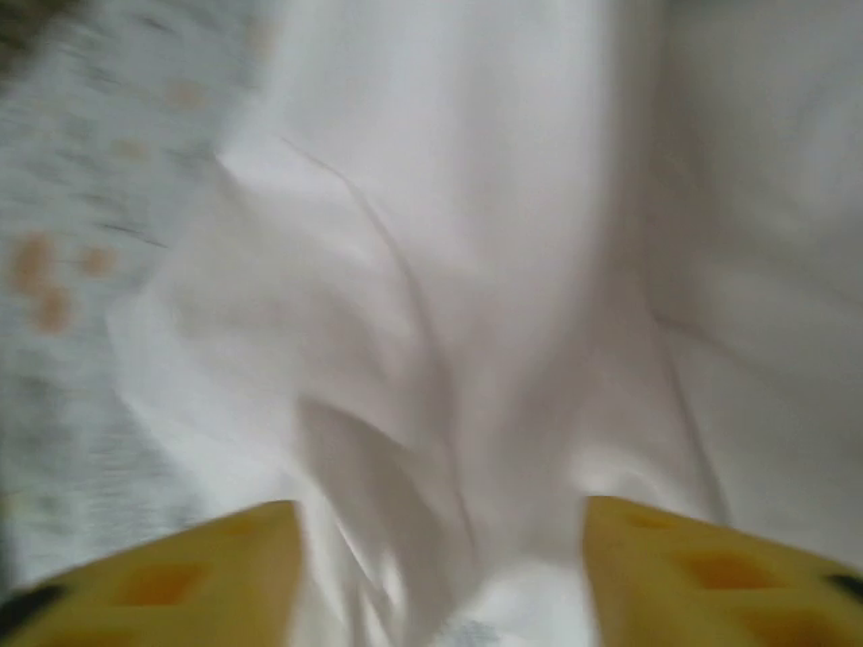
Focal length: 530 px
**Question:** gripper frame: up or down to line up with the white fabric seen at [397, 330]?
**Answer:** Down.

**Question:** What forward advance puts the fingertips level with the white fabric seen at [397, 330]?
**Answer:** 12.8 cm.

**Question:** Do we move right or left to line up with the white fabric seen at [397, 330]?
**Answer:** Left.

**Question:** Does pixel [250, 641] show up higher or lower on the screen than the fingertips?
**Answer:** Lower.

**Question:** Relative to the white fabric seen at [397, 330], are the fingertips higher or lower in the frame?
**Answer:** Lower.

